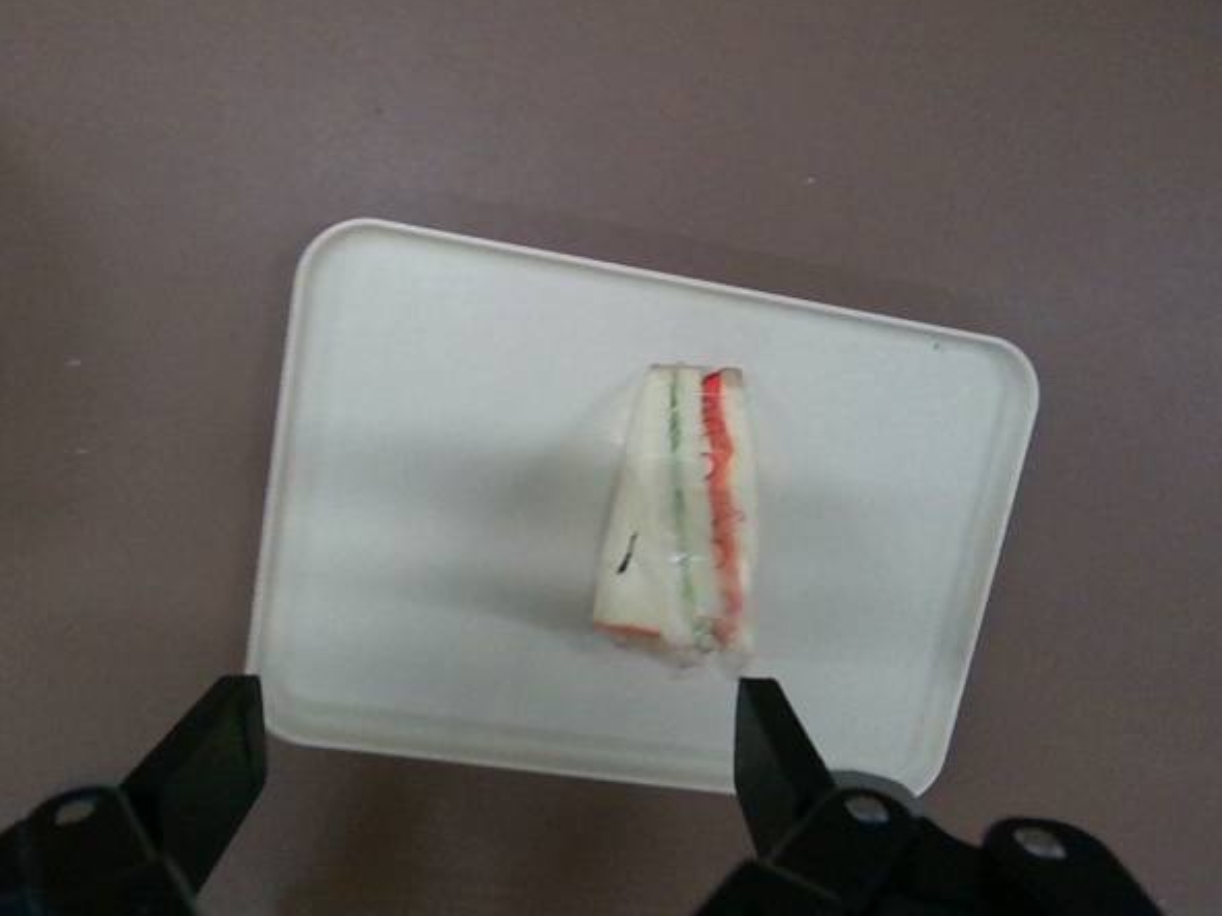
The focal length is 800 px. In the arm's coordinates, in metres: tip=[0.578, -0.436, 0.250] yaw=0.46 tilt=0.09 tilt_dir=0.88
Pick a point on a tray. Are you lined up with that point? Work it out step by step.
Tray: pixel (462, 379)
Going straight down, the gripper lands at: (500, 472)
Offset right in the image ≈ -0.018 m
Offset up in the image ≈ 0.047 m
Image right, in the arm's axes = (cos(yaw), sin(yaw)) = (cos(0.46), sin(0.46)) = (0.896, 0.444)
Image up, in the arm's axes = (-sin(yaw), cos(yaw)) = (-0.444, 0.896)
Move = offset right × image right + offset up × image up = -0.018 × (0.896, 0.444) + 0.047 × (-0.444, 0.896) = (-0.037, 0.034) m
Goal = tip + move = (0.578, -0.436) + (-0.037, 0.034) = (0.541, -0.402) m
Distance to move = √((-0.037)² + 0.034²) = 0.050 m
Lined up (within 0.02 m)? 0.050 ≥ 0.02, so no
